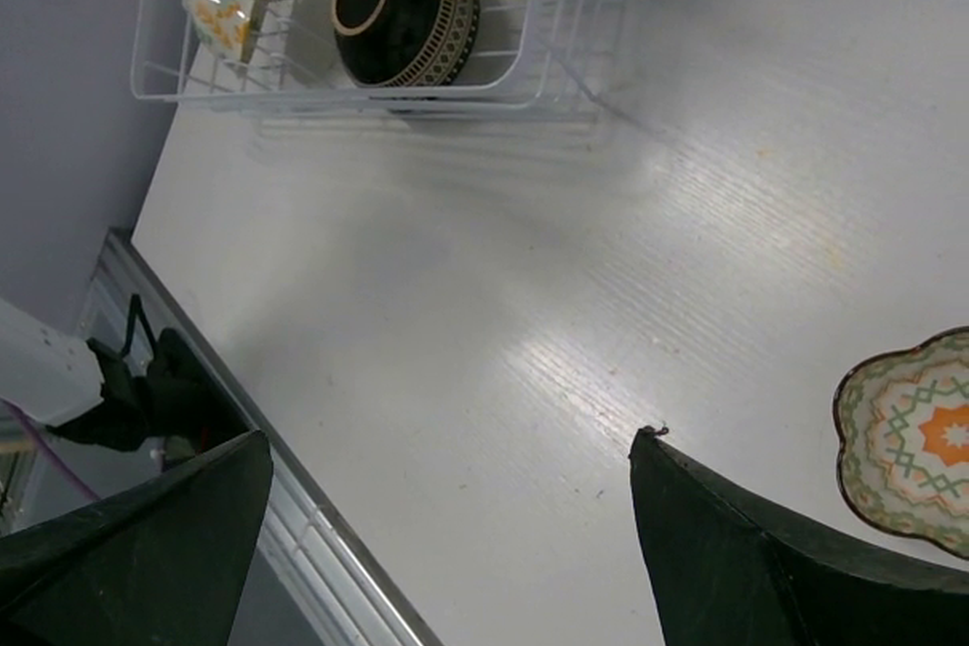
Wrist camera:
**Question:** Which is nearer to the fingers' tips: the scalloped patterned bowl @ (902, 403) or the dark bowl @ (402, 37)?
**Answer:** scalloped patterned bowl

